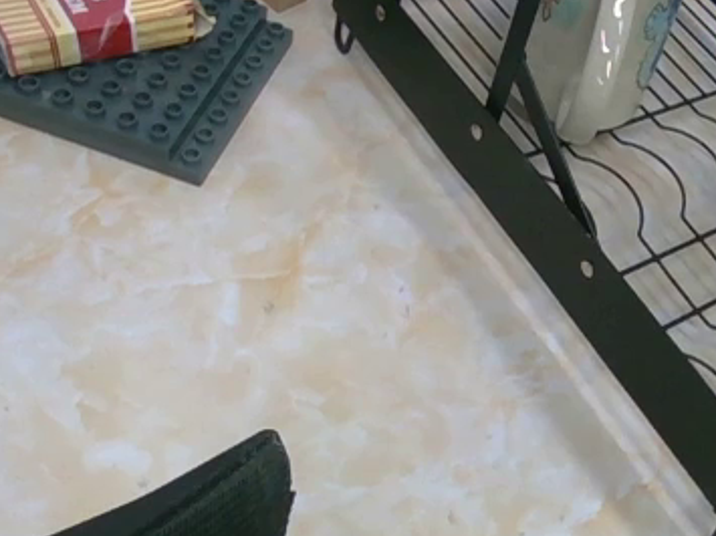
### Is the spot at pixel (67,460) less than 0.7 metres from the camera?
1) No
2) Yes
2

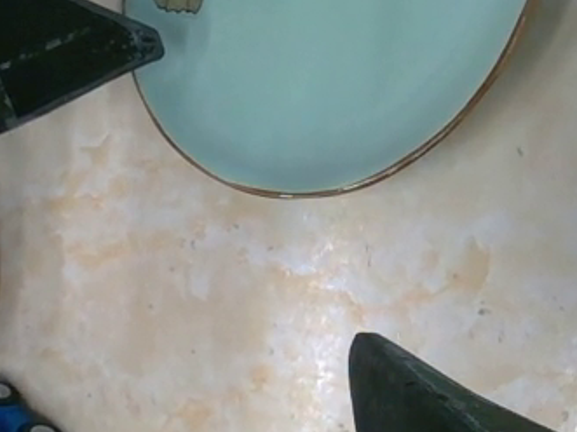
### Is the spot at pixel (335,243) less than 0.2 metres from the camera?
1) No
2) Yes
1

